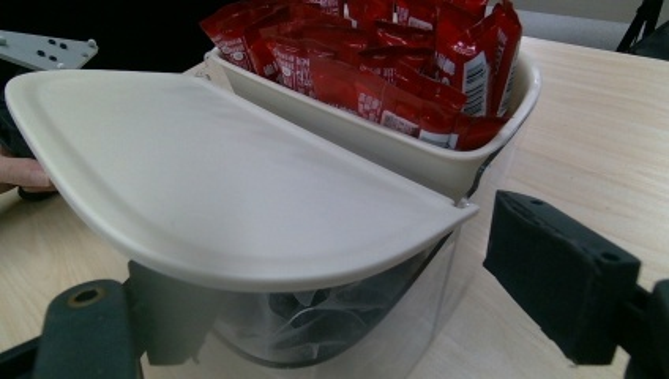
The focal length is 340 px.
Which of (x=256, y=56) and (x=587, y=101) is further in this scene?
(x=587, y=101)

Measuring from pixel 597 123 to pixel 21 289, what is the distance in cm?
49.5

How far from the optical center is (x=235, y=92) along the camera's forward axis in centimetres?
17.7

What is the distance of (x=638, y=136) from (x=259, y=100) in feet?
1.00

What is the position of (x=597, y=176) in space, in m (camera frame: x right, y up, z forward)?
(0.198, 0.010, 0.256)

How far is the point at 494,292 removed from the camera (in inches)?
8.25

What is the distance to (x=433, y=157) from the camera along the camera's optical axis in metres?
0.11

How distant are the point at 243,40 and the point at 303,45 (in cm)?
3.7

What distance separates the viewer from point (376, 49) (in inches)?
5.14

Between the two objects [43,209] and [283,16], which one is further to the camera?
[43,209]

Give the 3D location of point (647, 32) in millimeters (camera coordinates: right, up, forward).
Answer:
(800, 400, 872)

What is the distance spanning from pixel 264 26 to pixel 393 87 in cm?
7.8

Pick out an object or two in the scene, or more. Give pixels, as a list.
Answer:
- white lid (220, 182)

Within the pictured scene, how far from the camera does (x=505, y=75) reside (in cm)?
12.7

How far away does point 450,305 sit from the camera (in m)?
0.21

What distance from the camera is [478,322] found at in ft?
0.65

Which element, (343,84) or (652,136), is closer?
(343,84)

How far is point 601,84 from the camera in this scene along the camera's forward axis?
0.33m
